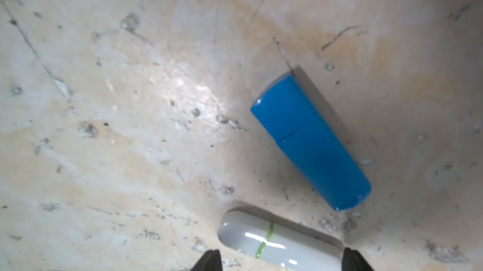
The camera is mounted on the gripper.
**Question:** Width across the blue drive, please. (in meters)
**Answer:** 0.016

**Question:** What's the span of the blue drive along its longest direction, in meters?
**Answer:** 0.051

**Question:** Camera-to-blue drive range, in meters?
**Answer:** 0.068

